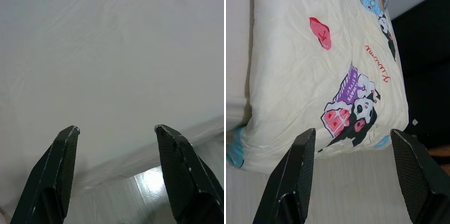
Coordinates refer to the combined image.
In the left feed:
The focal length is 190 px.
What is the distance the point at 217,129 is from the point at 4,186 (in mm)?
365

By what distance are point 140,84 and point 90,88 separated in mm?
87

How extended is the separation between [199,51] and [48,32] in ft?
1.010

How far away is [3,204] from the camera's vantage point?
0.291m

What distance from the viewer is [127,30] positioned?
38.2cm

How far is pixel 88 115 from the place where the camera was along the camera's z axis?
31.6cm

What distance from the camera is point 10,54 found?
38.4 centimetres

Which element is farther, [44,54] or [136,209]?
[136,209]

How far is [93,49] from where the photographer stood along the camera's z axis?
36.9cm

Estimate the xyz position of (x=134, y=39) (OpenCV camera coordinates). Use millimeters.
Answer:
(43, -143, 372)

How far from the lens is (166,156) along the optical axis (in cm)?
9.8

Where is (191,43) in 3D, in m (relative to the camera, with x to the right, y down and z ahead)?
(0.150, -0.131, 0.363)

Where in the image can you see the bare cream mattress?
(107, 70)

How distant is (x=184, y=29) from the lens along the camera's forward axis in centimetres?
37.8

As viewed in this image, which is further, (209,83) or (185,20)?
(185,20)

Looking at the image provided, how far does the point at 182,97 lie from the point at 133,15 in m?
0.210

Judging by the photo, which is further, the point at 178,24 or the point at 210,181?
the point at 178,24

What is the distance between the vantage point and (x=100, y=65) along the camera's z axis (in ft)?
1.154
